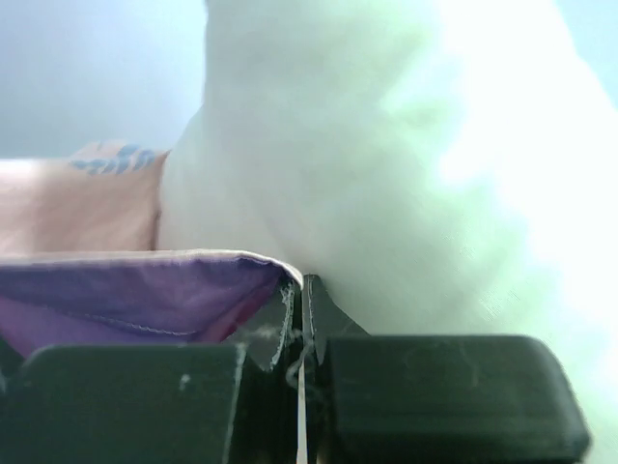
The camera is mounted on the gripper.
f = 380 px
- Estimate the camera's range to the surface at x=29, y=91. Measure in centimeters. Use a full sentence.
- From the viewpoint of this photo, the surface at x=29, y=91 is 49.4 centimeters away.
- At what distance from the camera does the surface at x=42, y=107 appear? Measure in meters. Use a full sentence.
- From where the picture was taken, the surface at x=42, y=107 is about 0.522 meters away.
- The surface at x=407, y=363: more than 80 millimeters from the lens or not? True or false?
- false
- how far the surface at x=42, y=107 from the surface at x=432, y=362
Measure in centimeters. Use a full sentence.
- The estimated distance from the surface at x=432, y=362 to the surface at x=42, y=107 is 64.8 centimeters.
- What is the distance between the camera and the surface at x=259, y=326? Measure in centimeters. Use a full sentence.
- The camera sees the surface at x=259, y=326 at a depth of 8.9 centimeters.
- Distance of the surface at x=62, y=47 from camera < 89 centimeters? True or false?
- true
